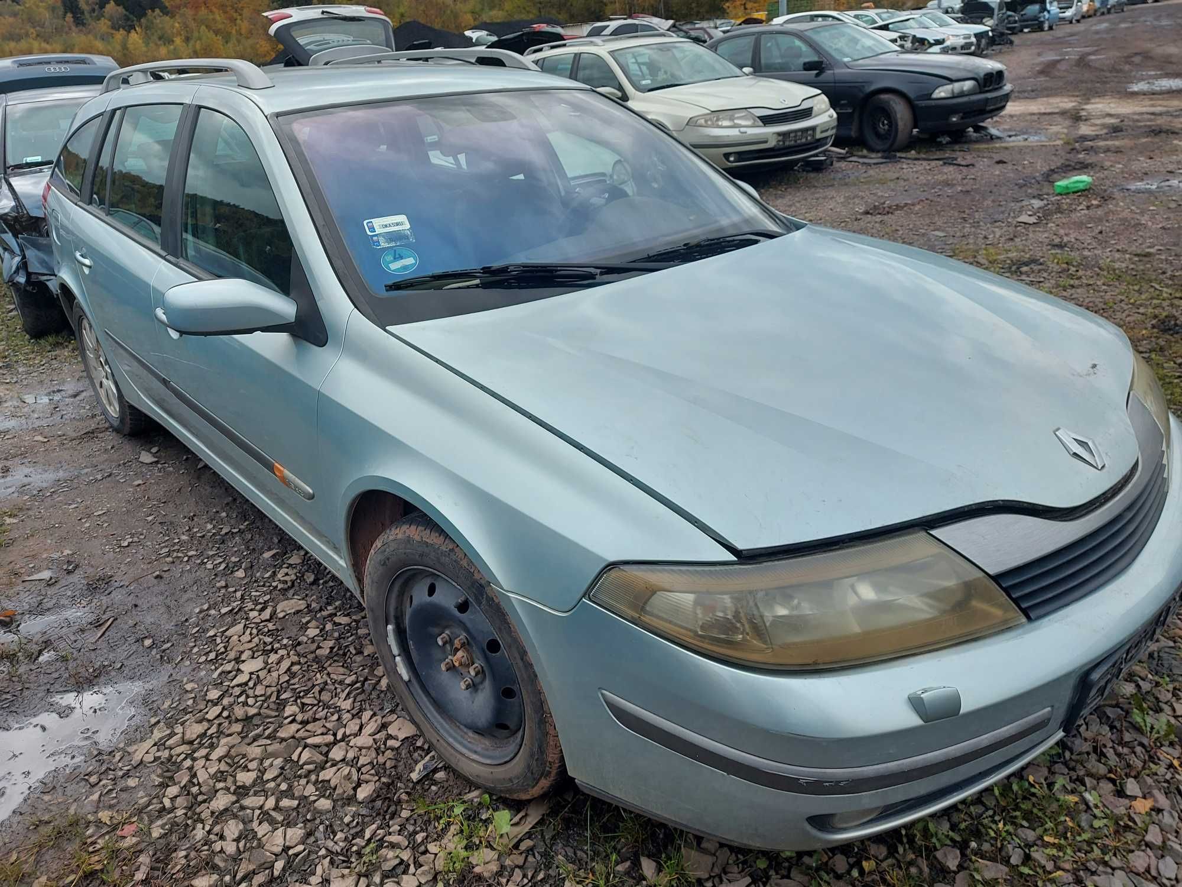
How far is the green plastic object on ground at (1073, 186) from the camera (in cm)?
707.8
